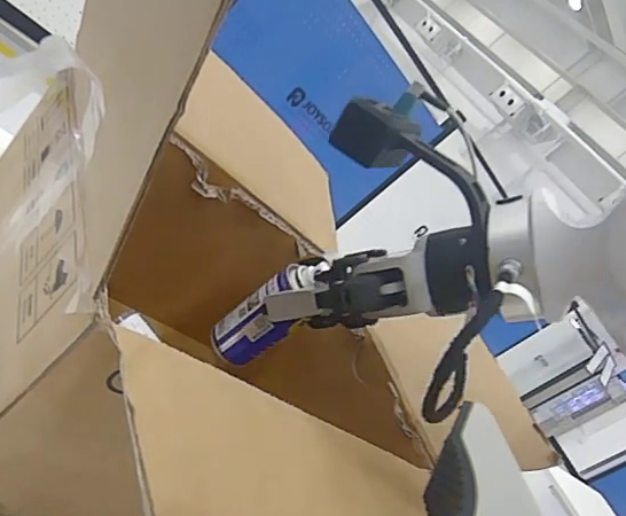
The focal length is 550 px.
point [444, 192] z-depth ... 153.2 inches
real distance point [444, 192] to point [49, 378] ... 150.6 inches
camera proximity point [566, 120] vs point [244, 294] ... point [244, 294]
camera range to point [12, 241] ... 11.3 inches
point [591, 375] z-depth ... 222.6 inches
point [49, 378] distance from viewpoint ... 8.0 inches
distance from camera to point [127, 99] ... 8.3 inches
